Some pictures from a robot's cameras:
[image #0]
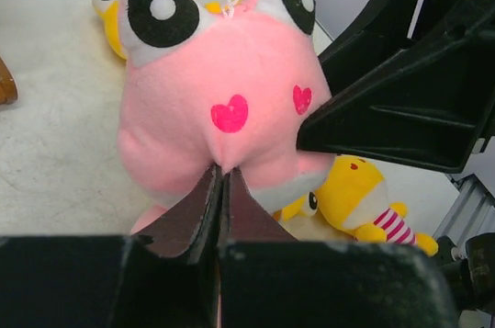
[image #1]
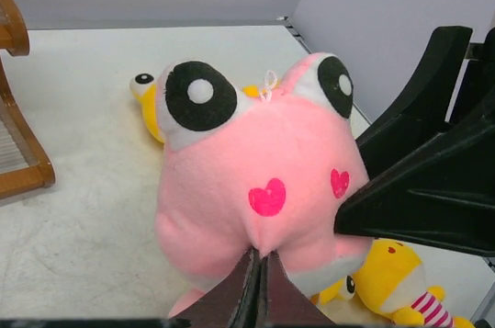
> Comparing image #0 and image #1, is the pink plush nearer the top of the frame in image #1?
No.
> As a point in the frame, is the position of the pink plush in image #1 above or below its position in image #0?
Below.
